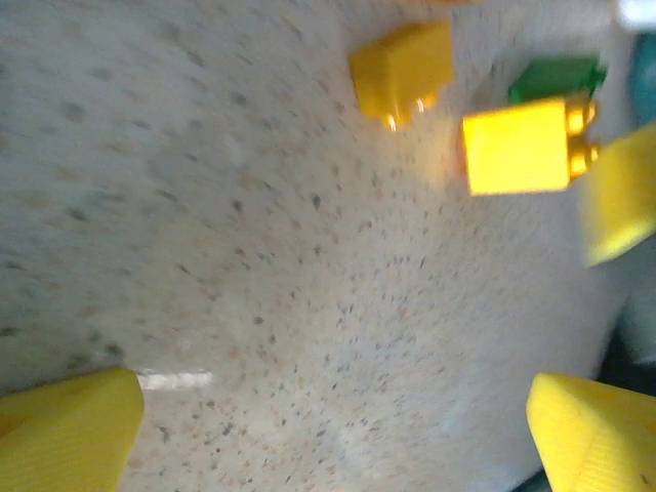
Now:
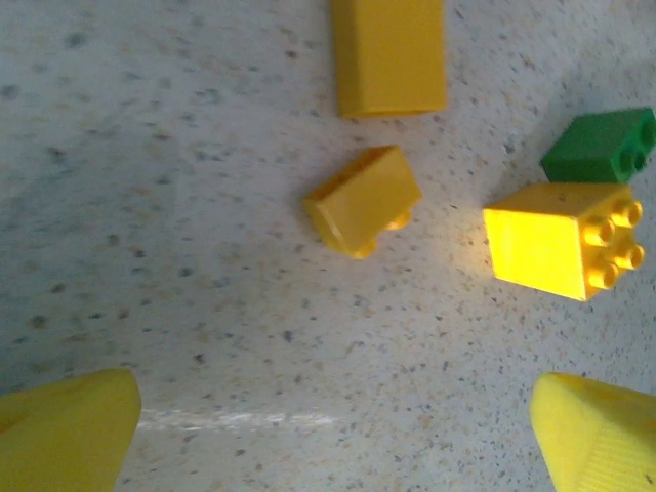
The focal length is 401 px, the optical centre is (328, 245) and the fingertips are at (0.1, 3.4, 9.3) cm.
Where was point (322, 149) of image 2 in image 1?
[372, 7]
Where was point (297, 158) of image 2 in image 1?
[352, 7]
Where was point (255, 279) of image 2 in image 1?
[299, 129]
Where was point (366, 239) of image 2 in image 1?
[406, 105]
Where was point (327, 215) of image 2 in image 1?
[391, 63]
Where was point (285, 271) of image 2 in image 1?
[325, 128]
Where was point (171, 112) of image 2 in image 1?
out of view
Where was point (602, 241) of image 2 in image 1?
[582, 128]
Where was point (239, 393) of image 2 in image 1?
[267, 253]
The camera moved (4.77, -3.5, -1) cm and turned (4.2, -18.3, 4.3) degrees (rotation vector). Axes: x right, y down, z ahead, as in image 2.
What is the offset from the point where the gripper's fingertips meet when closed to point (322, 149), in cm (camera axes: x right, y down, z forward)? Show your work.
Match in image 1: (372, 7)
Lens distortion: small
Corrected for the turn = (372, 7) rotated by (-4.2, 18.3, -4.3) degrees = (488, 20)
Parallax in x = 488 - 322 = 166 px
Pixels from centre = 488 - 328 = 160 px
Depth = (focal length × move right - pixels from centre × move ahead) / parallax = (401 × 4.77 - 160 × (-1)) / 166 = (1912.77 - (-160)) / 166 = 2072.77 / 166 = 12.5 cm
Right of the camera = (x - centre x) × depth / focal length = (322 - 328) × 12.5 / 401 = -0.2 cm
Down from the camera = (y - centre y) × depth / focal length = (149 - 245) × 12.5 / 401 = -3.0 cm
Offset = (right, down, depth) - fingertips = (-0.2, -3.0, 12.5) - (0.1, 3.4, 9.3) = (-0.3, -6.4, 3.2) cm
Between the fingers? no
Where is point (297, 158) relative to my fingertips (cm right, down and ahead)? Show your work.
Match in image 1: (352, 7)
Lens distortion: small
Corrected for the turn = (352, 7) rotated by (-4.2, 18.3, -4.3) degrees = (466, 25)
Parallax in x = 466 - 297 = 169 px
Pixels from centre = 466 - 328 = 138 px
Depth = (focal length × move right - pixels from centre × move ahead) / parallax = (401 × 4.77 - 138 × (-1)) / 169 = (1912.77 - (-138)) / 169 = 2050.77 / 169 = 12.1 cm
Right of the camera = (x - centre x) × depth / focal length = (297 - 328) × 12.1 / 401 = -0.9 cm
Down from the camera = (y - centre y) × depth / focal length = (158 - 245) × 12.1 / 401 = -2.6 cm
Offset = (right, down, depth) - fingertips = (-0.9, -2.6, 12.1) - (0.1, 3.4, 9.3) = (-1.0, -6.0, 2.8) cm
Between the fingers? no
